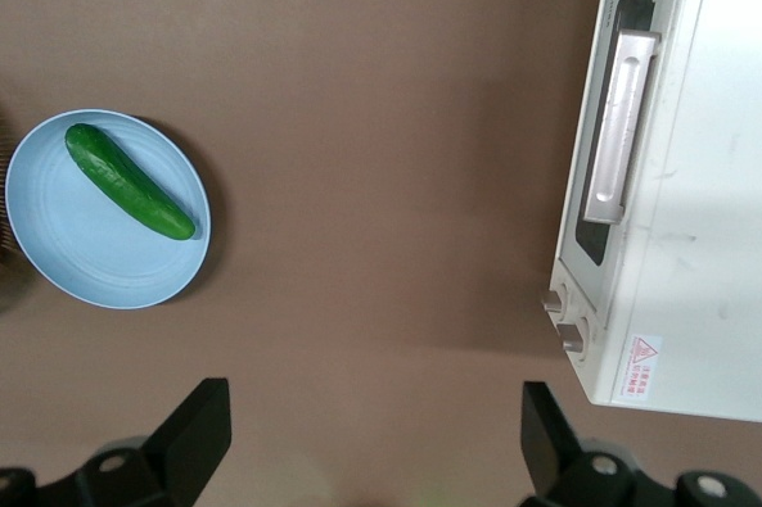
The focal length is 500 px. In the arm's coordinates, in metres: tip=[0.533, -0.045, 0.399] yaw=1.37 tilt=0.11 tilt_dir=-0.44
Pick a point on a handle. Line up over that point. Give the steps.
Handle: at (635, 46)
Where the gripper would land: (419, 174)
Offset right in the image ≈ 0.152 m
Offset up in the image ≈ 0.115 m
Image right, in the arm's axes = (cos(yaw), sin(yaw)) = (cos(1.37), sin(1.37)) = (0.199, 0.980)
Image up, in the arm's axes = (-sin(yaw), cos(yaw)) = (-0.980, 0.199)
Move = offset right × image right + offset up × image up = 0.152 × (0.199, 0.980) + 0.115 × (-0.980, 0.199) = (-0.082, 0.172) m
Goal = tip + move = (0.533, -0.045) + (-0.082, 0.172) = (0.451, 0.127) m
Length of the move = √((-0.082)² + 0.172²) = 0.191 m
Lined up already (within 0.02 m)? 0.191 ≥ 0.02, so no
